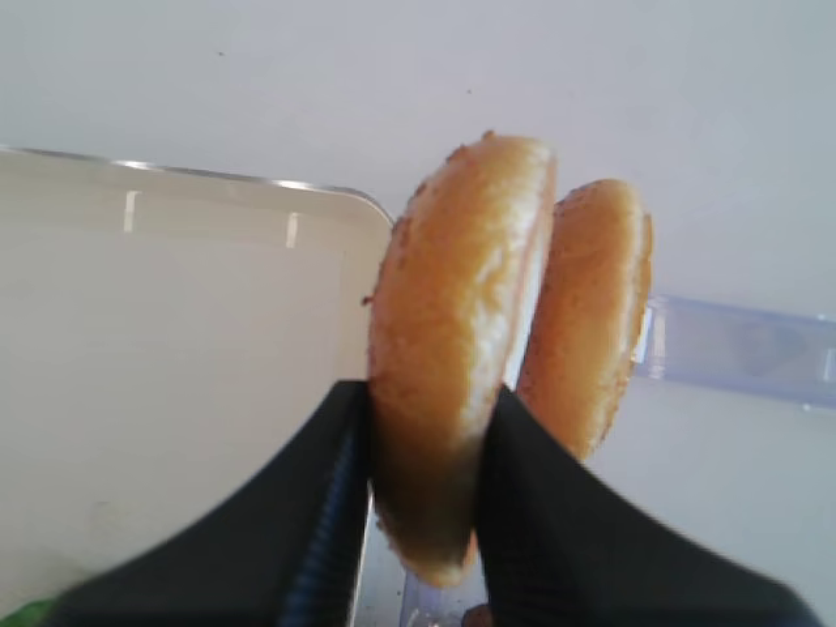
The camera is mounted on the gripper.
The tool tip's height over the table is 15.2 cm.
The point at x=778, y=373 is 0.0 cm above the table.
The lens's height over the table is 27.3 cm.
